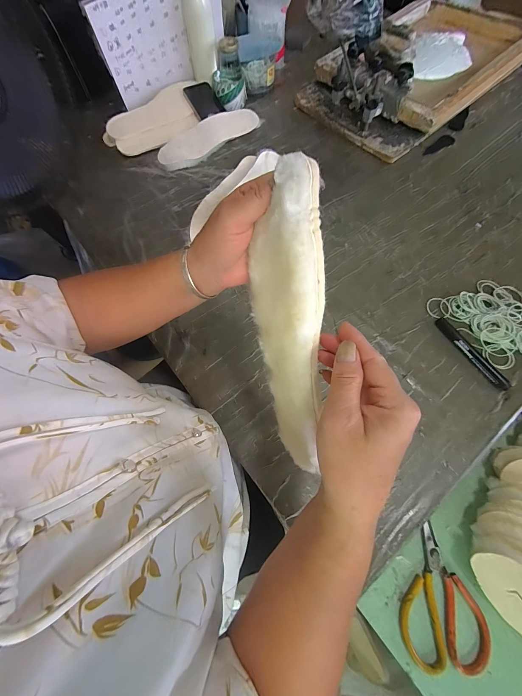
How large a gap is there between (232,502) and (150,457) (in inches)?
6.53

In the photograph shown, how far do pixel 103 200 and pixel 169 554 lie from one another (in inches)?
27.69

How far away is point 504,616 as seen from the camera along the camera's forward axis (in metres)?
0.348

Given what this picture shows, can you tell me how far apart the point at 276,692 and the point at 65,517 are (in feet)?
0.639

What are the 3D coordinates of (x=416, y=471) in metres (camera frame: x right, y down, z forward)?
(0.223, 0.176, 0.383)

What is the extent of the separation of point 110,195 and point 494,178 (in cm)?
86.3

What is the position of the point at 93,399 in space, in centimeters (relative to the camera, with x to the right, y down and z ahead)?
(-14.2, 4.3, 22.7)

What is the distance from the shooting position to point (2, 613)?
12.5 centimetres

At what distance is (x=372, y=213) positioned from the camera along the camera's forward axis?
1.893 ft

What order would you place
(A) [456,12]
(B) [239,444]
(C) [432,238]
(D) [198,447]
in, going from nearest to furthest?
(D) [198,447], (B) [239,444], (C) [432,238], (A) [456,12]

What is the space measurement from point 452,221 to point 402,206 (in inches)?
4.09

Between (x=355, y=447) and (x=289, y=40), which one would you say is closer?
(x=355, y=447)

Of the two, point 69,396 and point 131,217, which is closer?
point 69,396

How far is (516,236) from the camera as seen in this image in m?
0.530

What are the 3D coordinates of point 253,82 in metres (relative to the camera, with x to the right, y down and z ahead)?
(-0.020, -0.718, 0.725)

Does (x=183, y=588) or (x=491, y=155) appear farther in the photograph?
(x=491, y=155)

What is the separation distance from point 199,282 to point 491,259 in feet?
1.853

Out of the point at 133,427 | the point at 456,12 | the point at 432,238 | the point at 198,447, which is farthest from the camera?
the point at 456,12

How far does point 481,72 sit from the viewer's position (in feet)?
2.061

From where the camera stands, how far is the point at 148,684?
14.2 cm

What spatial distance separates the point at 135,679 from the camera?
0.461ft

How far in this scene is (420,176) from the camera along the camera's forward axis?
1.991 feet

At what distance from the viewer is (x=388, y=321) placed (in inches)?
18.78
